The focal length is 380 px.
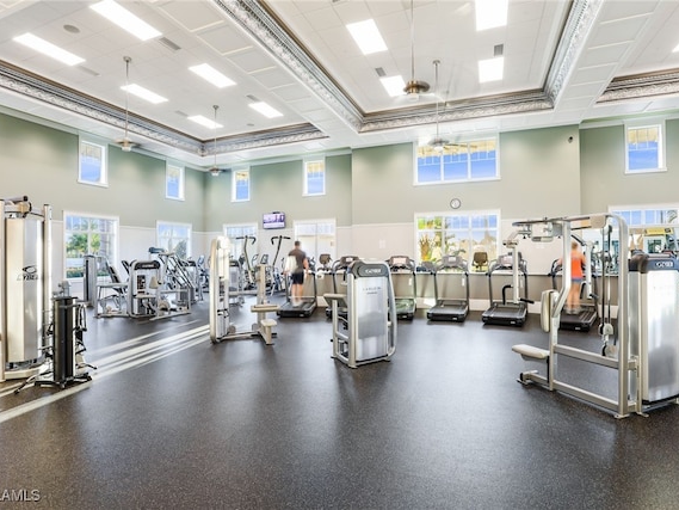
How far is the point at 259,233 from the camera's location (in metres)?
13.6

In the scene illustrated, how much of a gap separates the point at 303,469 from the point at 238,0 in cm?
544

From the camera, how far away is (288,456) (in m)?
2.55

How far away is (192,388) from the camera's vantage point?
3.92m

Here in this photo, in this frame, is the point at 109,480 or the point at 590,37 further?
the point at 590,37

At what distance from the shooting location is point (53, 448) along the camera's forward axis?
2717mm

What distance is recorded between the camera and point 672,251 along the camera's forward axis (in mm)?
8053

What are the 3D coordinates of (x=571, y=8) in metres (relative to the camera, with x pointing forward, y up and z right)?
(5.41, 3.51, 3.31)

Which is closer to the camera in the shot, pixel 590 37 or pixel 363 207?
pixel 590 37

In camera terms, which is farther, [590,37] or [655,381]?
[590,37]

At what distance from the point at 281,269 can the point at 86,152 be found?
6589mm

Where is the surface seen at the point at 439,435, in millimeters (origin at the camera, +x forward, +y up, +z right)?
(2831, -1349, 749)

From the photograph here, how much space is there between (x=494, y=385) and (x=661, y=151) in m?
9.08

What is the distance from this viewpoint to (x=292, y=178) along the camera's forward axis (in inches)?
514

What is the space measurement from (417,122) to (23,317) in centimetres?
842

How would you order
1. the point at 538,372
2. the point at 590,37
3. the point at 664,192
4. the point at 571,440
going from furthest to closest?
1. the point at 664,192
2. the point at 590,37
3. the point at 538,372
4. the point at 571,440

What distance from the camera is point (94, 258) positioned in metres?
9.72

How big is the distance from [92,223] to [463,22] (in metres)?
10.5

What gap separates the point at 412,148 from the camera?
1047 centimetres

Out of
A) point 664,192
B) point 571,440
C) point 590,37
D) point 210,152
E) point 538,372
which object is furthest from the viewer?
point 210,152

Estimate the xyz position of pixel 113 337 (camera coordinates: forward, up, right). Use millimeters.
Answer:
(6403, -1393, -3813)

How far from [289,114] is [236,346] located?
21.4 ft

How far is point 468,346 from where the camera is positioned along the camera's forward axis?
5513 millimetres
